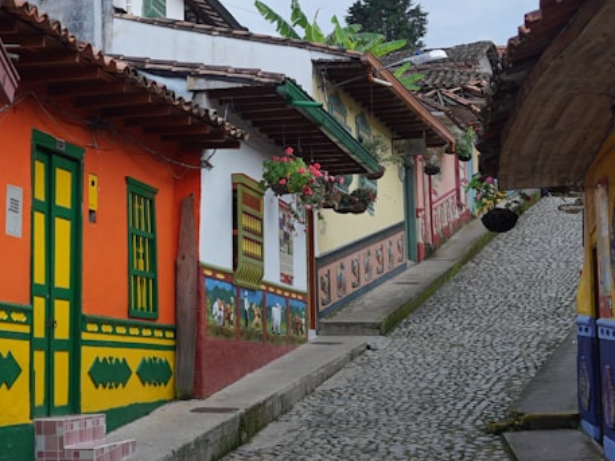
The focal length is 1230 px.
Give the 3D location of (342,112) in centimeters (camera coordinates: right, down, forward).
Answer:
(62, -210, 2169)

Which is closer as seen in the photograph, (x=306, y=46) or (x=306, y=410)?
(x=306, y=410)

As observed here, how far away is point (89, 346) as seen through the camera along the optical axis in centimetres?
1097

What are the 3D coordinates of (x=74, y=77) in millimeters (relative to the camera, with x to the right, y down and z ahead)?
(-1849, -1218, 9705)

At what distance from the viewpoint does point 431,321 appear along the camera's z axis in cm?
2123

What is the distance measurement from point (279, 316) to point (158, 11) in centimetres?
661

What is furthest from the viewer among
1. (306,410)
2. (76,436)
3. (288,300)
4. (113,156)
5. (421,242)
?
(421,242)

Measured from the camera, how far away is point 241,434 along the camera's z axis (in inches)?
482

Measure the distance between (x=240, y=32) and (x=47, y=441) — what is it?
10.5 meters

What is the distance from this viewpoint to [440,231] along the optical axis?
104 ft

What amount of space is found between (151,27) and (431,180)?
1390 cm

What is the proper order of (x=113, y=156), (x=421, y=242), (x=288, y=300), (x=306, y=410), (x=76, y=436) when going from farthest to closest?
1. (x=421, y=242)
2. (x=288, y=300)
3. (x=306, y=410)
4. (x=113, y=156)
5. (x=76, y=436)

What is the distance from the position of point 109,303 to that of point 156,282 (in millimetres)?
1375

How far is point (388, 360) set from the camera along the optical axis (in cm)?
1758

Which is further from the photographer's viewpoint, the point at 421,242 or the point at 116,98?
the point at 421,242

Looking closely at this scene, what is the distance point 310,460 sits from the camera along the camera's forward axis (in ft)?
37.2

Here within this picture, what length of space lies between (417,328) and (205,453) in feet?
32.6

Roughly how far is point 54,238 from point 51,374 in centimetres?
113

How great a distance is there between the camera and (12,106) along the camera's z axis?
936 centimetres

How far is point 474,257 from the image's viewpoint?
2936 cm

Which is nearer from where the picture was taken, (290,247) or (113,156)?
(113,156)

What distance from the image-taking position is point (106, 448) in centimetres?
965

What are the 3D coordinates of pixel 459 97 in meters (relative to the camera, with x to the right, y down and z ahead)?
(4.20, -3.68, 33.82)
